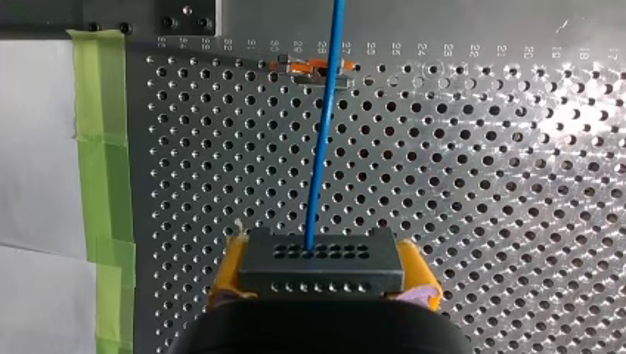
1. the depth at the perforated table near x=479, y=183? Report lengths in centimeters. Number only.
36.7
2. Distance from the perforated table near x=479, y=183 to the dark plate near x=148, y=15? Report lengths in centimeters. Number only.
31.3
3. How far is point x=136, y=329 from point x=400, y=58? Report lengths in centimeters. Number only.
36.1
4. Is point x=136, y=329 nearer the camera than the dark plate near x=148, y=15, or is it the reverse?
dark plate near x=148, y=15
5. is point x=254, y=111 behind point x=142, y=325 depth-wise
no
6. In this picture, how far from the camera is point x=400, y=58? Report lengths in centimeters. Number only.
35.7
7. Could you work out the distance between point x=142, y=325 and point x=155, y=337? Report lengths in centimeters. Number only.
1.8
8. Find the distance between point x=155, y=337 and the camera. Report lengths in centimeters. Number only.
44.6
